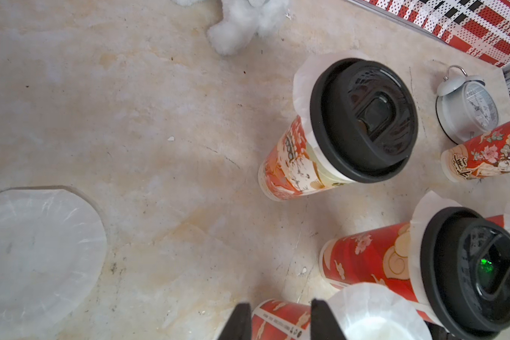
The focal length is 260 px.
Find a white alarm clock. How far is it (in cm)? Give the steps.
Pixel: (467, 107)
Opposite edges: (436, 113), (487, 91)
Size in pixels = √((487 - 436)² + (113 - 91)²) = 56 px
True size ≈ 11.1 cm
Depth = focal length · true size / size in pixels = 260 · 11.1 / 56 = 51.5 cm
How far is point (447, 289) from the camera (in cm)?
17.1
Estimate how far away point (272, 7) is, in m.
0.353
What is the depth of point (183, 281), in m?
0.269
